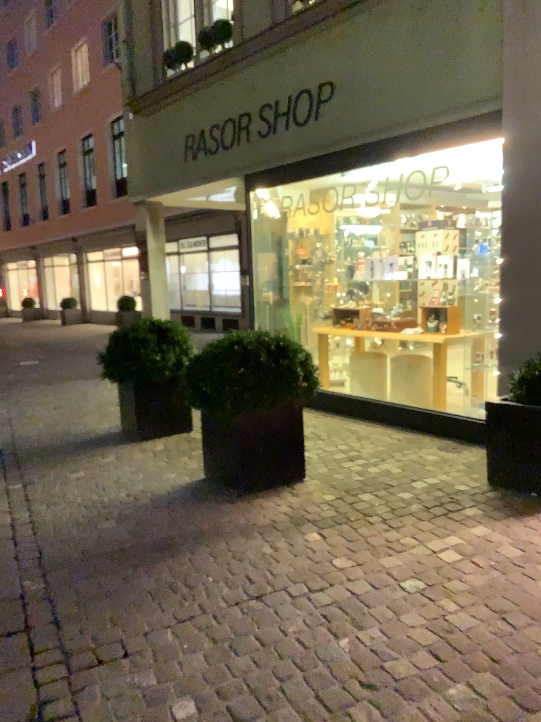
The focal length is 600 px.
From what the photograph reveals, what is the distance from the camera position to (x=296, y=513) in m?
3.32

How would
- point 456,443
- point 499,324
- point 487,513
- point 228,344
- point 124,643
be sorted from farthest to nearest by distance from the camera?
point 456,443 > point 499,324 > point 228,344 > point 487,513 > point 124,643

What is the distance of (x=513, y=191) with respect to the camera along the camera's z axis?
3990 millimetres

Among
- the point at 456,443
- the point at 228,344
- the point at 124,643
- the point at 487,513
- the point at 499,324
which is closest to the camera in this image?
the point at 124,643

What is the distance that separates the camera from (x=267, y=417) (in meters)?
3.69

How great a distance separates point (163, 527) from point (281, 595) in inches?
38.8

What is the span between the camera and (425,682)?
1.91 meters

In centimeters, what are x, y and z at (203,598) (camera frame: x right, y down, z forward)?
(-27, 101, 249)

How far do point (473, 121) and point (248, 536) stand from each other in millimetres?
3190

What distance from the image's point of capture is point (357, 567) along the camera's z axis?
2672mm

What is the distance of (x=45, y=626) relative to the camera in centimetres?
235

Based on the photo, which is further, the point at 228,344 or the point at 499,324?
the point at 499,324

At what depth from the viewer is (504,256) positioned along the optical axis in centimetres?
407

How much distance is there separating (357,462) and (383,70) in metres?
3.04

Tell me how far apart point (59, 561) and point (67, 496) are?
3.01 feet

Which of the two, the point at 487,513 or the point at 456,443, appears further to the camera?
the point at 456,443

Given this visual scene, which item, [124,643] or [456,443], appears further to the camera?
[456,443]

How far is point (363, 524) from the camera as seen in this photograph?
312cm

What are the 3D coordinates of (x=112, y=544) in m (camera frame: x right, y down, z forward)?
(-0.79, 0.97, 3.06)

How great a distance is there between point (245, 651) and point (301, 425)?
2.92 meters

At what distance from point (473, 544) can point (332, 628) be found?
3.11 feet

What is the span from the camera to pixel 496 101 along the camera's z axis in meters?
4.09

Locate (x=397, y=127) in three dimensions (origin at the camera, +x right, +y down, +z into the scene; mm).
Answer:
(991, -1750, 4680)
